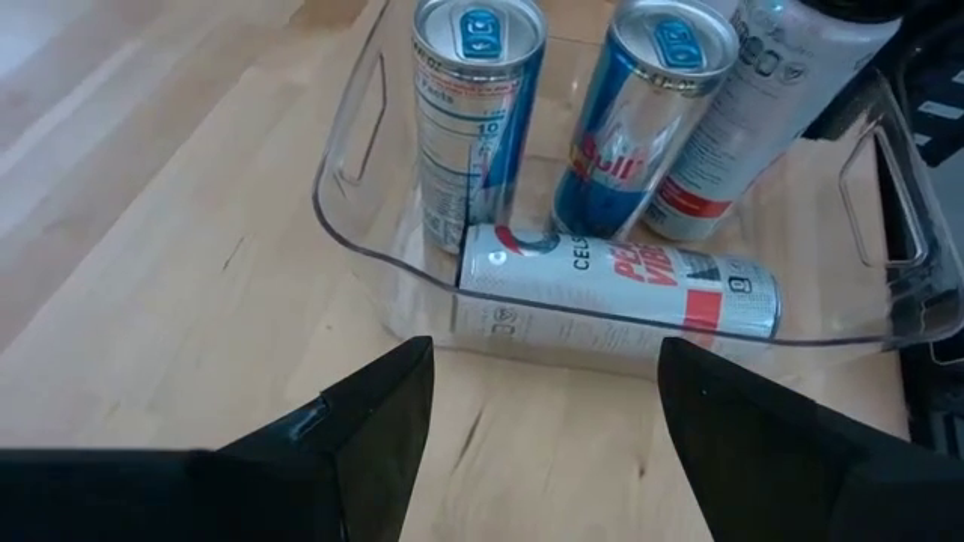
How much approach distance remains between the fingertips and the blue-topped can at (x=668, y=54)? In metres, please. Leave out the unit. 0.133
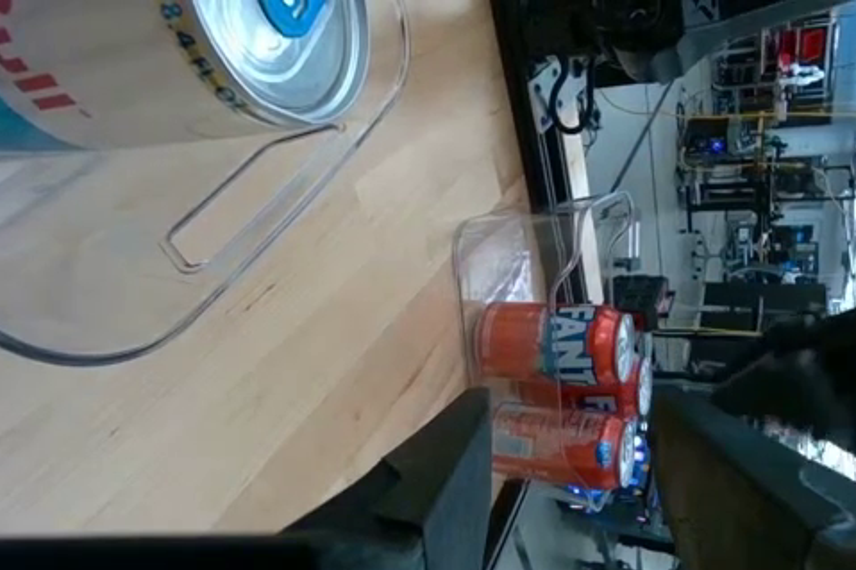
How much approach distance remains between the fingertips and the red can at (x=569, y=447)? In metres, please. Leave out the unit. 0.306
